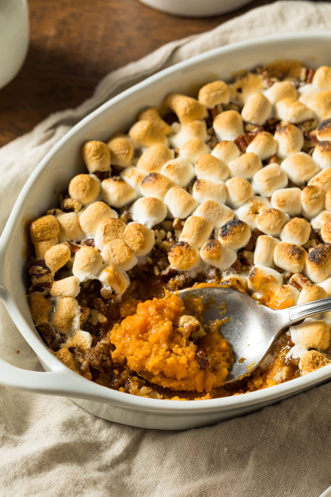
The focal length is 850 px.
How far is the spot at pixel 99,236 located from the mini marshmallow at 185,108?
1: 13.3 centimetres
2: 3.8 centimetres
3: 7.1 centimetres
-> 3: 7.1 centimetres
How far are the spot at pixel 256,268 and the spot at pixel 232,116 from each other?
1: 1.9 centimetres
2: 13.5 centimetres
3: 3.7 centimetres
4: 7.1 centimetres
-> 4: 7.1 centimetres
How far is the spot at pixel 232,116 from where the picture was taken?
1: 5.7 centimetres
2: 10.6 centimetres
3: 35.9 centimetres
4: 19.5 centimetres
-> 3: 35.9 centimetres
